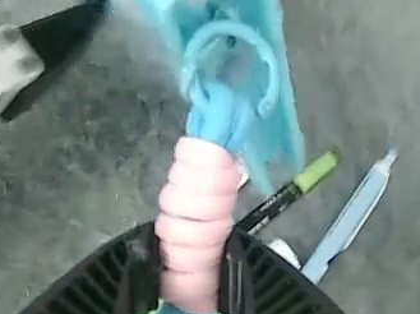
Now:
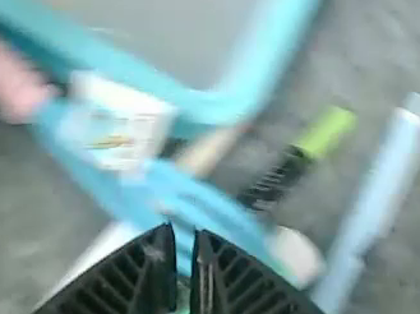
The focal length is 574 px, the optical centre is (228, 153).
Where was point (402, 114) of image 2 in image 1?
[379, 161]
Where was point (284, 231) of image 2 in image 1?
[275, 241]
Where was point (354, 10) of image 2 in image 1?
[352, 79]
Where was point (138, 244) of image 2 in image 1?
on the gripper
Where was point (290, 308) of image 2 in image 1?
on the gripper
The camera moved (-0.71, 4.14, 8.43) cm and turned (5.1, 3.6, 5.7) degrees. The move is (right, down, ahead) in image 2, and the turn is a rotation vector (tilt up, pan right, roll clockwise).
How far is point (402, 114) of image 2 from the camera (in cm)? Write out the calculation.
In image 1: (379, 161)
Lens distortion: small
Corrected for the turn = (379, 161) rotated by (-5.1, -3.6, -5.7) degrees = (344, 199)
Parallax in y = 199 − 114 = 85 px
Pixels from centre = 199 − 153 = 46 px
Depth = (focal length × move down − pixels from centre × move ahead) / parallax = (574 × 4.14 − 46 × 8.43) / 85 = (2376.36 − 387.78) / 85 = 1988.58 / 85 = 23.4 cm
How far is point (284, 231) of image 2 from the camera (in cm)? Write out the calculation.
In image 1: (275, 241)
Lens distortion: small
Corrected for the turn = (275, 241) rotated by (-5.1, -3.6, -5.7) degrees = (251, 290)
Parallax in y = 290 − 231 = 59 px
Pixels from centre = 290 − 153 = 137 px
Depth = (focal length × move down − pixels from centre × move ahead) / parallax = (574 × 4.14 − 137 × 8.43) / 59 = (2376.36 − 1154.91) / 59 = 1221.45 / 59 = 20.7 cm
